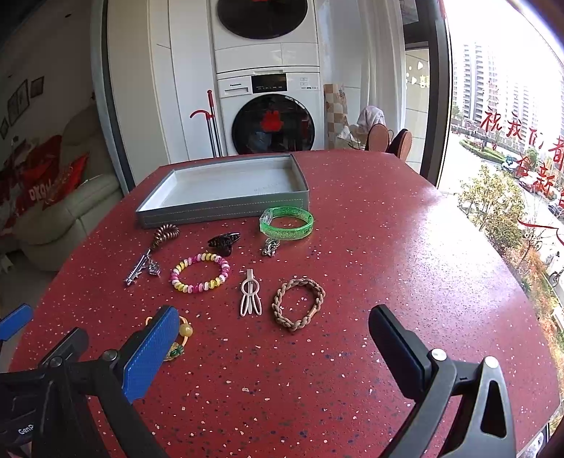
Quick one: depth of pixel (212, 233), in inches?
12.4 inches
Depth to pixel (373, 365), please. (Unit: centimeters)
15.0 centimeters
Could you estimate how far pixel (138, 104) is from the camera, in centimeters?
82.2 centimeters
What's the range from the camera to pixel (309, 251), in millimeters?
274 millimeters
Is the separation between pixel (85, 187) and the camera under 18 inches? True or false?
false
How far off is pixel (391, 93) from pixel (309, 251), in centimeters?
113.5 centimeters
